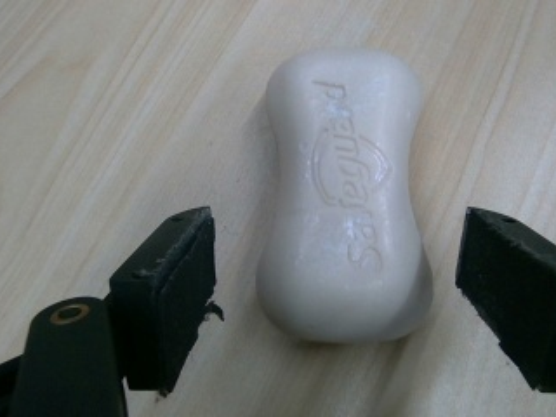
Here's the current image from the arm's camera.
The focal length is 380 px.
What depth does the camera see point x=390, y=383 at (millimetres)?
120
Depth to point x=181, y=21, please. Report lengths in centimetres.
16.2
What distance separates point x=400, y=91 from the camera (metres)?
0.112
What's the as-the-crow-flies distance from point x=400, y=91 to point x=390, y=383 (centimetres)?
9.3
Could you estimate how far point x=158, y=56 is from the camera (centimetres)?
15.9
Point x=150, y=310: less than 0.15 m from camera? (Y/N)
Y
